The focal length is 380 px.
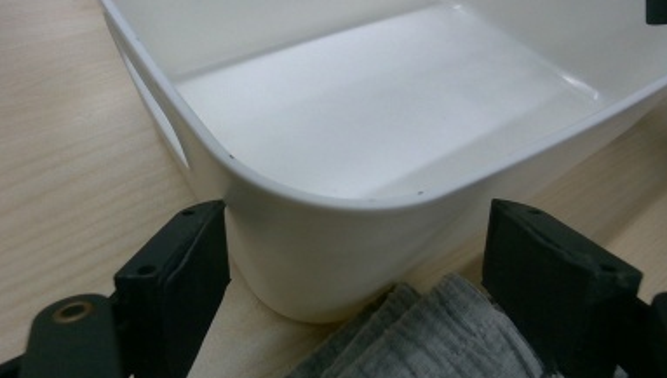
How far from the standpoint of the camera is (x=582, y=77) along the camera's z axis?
0.269 metres

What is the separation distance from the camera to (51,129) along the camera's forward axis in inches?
7.91

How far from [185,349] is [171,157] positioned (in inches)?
5.72

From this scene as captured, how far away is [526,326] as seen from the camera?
8.1 cm

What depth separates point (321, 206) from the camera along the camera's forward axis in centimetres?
6.7

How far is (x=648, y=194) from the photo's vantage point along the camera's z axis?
0.708ft

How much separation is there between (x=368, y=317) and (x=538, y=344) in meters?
0.067

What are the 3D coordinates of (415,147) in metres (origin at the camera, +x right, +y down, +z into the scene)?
(0.047, -0.024, 0.218)

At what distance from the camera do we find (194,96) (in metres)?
0.224

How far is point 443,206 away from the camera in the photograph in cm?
8.4

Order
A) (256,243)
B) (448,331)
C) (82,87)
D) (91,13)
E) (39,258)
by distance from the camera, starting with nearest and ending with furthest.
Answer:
(256,243) < (448,331) < (39,258) < (82,87) < (91,13)

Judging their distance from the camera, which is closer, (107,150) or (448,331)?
(448,331)

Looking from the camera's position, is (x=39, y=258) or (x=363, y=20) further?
(x=363, y=20)

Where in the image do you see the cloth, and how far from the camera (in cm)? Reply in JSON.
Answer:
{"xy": [429, 359], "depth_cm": 11.6}

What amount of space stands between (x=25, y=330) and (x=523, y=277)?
6.75 inches

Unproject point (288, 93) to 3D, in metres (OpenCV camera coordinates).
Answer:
(-0.028, -0.060, 0.236)

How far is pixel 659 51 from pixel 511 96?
85 mm

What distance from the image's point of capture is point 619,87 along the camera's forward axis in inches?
10.00
